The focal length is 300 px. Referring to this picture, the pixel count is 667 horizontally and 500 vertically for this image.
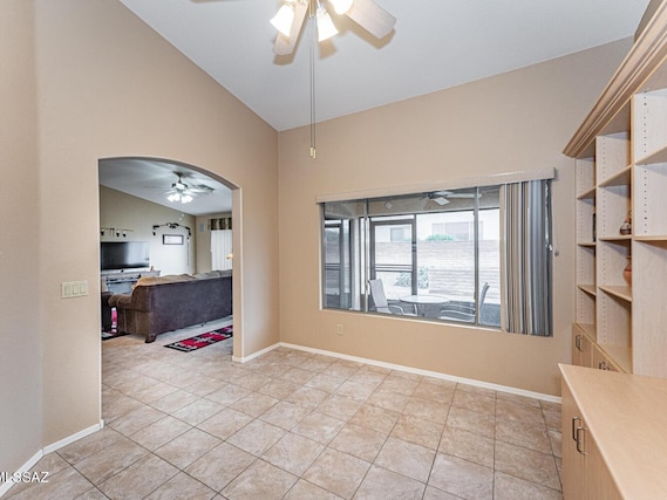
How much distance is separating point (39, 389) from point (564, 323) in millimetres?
4172

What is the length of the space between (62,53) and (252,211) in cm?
222

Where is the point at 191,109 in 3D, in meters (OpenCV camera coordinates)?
(-1.52, -1.51, 3.12)

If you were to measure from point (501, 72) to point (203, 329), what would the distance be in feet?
18.1

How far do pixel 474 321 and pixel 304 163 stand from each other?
2871 millimetres

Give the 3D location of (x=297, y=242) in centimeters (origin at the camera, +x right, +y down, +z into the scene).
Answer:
(-53, -10, 421)

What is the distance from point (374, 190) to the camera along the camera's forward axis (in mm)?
3610

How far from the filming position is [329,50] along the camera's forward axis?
286 centimetres

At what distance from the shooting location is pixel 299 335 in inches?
166

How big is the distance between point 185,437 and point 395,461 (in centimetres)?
155

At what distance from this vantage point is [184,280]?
16.3ft

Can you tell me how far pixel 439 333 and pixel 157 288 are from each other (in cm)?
409

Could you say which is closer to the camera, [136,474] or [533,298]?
[136,474]

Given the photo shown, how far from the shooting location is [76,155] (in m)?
2.16

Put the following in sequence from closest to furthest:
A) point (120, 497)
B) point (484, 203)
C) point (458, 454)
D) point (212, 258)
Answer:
point (120, 497)
point (458, 454)
point (484, 203)
point (212, 258)

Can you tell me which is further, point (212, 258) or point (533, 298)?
point (212, 258)

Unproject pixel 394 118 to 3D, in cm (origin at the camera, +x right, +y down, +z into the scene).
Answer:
(70, -153, 351)

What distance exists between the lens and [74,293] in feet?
7.06

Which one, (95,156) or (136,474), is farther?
(95,156)

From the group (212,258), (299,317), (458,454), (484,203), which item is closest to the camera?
(458,454)

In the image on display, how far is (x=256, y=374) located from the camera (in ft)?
11.1

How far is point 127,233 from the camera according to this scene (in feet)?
26.2

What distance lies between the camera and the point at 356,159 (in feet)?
12.3
